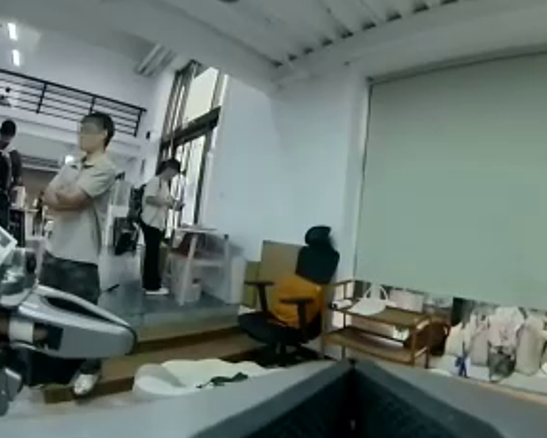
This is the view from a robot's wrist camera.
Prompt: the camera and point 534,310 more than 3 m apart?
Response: No

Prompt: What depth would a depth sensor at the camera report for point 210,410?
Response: ~0.08 m

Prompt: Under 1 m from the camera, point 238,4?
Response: No

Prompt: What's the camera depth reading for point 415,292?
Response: ~2.21 m

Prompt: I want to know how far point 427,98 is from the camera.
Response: ~2.03 m

